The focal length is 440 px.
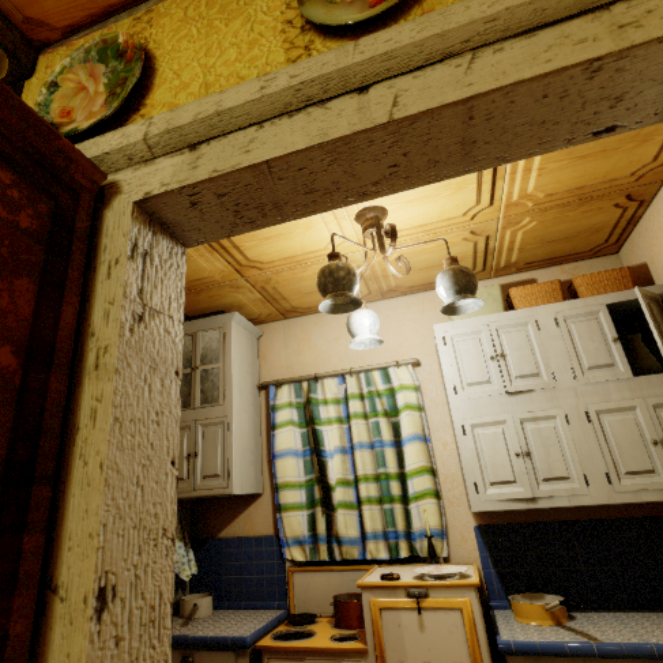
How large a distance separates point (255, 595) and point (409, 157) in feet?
10.5

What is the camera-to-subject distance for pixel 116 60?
117 centimetres

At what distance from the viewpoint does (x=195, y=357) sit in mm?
3264

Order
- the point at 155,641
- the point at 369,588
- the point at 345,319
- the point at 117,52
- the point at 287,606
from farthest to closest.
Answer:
the point at 345,319
the point at 287,606
the point at 369,588
the point at 117,52
the point at 155,641

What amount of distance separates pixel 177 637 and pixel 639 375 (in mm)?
3048

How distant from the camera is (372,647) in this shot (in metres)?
2.33

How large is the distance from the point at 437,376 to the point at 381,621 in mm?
1583

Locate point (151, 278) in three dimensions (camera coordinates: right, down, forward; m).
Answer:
(-0.41, -0.12, 0.96)

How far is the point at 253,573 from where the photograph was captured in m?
3.16

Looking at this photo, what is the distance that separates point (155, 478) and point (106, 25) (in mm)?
1380

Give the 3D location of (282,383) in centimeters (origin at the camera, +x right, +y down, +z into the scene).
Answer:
(-40, 40, 346)

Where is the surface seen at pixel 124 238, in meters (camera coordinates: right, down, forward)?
(-0.45, -0.20, 0.90)

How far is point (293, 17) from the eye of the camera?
3.41 feet

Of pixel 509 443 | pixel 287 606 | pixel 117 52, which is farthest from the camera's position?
pixel 287 606

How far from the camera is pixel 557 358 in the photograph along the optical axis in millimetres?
2681

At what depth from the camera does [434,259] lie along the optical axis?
9.97 feet

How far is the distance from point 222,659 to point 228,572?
2.53 ft

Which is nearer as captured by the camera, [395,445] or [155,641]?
[155,641]

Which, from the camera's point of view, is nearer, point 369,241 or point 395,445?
point 369,241

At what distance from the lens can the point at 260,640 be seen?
8.26 feet

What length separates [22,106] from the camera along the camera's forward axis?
75 cm

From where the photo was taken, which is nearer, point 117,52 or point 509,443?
point 117,52

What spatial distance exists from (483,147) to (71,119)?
1.09 metres
